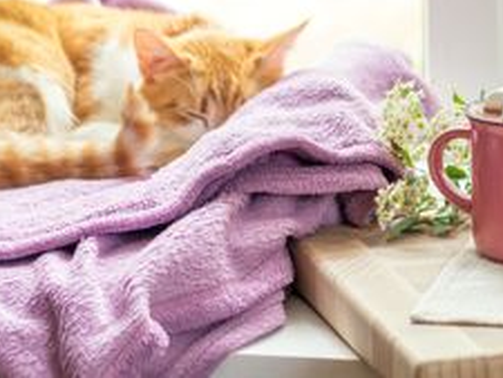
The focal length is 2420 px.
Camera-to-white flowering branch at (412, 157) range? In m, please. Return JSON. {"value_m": 1.56}
